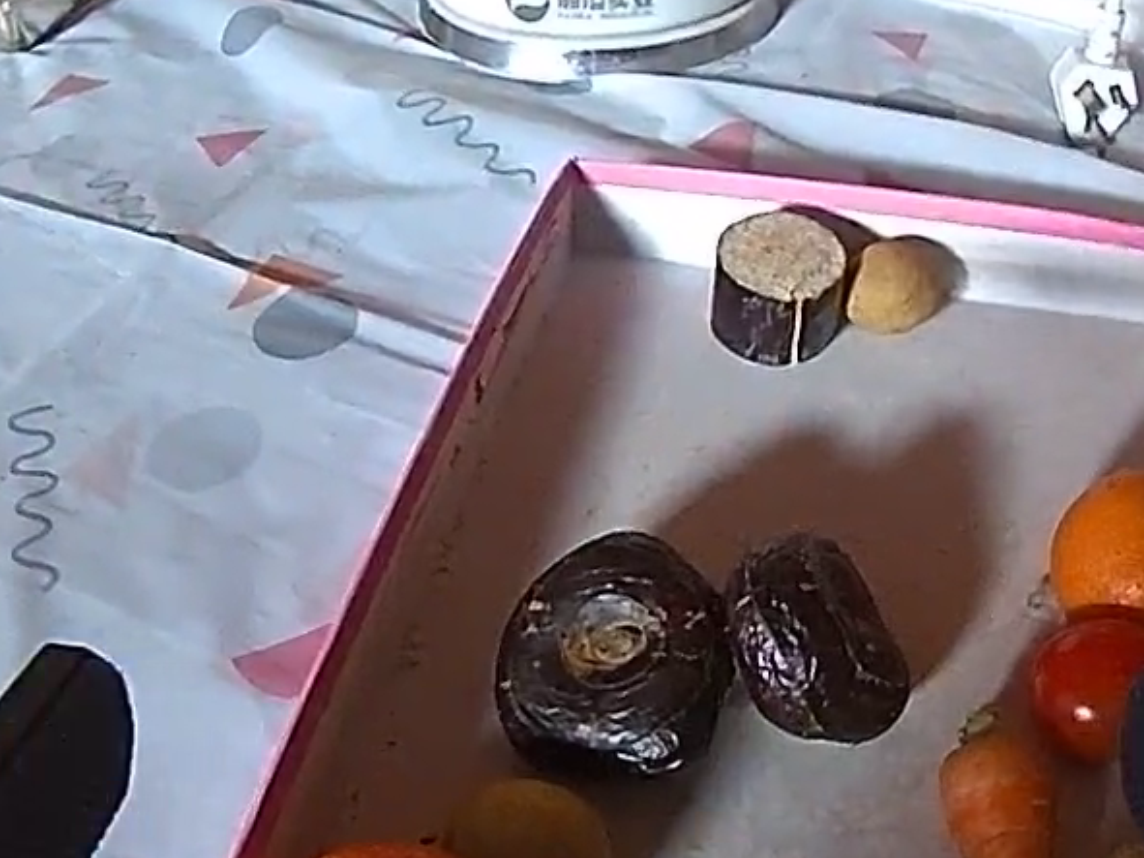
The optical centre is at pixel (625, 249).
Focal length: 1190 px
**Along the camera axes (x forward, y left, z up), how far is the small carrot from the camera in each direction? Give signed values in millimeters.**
(195, -67, -87)

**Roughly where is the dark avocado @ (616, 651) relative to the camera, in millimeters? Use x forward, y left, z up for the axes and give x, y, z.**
(213, 1, -64)

